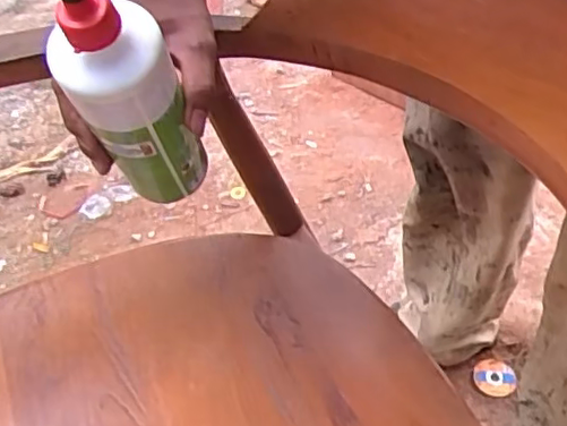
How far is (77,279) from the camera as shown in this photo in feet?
2.07

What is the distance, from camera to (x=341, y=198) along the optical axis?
1.44 meters

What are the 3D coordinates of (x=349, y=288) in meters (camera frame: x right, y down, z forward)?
(0.062, 0.071, 0.623)

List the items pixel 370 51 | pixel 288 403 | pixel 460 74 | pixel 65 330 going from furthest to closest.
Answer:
1. pixel 65 330
2. pixel 288 403
3. pixel 370 51
4. pixel 460 74

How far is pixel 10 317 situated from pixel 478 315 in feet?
1.86

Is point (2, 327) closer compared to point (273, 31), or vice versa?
point (273, 31)

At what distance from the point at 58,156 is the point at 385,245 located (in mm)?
954

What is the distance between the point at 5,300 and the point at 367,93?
1314 mm

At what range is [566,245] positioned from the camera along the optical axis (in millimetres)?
606

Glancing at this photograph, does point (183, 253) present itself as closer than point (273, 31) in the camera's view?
No

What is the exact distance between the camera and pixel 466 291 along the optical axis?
83.3 cm

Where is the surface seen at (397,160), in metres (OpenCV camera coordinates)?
(0.266, -0.123, 1.527)

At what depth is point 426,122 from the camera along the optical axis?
0.70 meters

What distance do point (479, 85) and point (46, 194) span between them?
1.39 meters

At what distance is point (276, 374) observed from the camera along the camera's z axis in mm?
557

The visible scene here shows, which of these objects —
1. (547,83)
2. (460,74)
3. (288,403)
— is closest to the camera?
(547,83)

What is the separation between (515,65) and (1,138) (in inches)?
69.80

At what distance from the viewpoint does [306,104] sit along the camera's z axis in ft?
5.86

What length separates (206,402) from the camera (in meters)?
0.54

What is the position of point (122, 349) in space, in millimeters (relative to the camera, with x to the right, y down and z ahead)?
(-139, 118, 579)

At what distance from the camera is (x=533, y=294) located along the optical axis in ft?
3.81

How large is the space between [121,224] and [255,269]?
911 mm
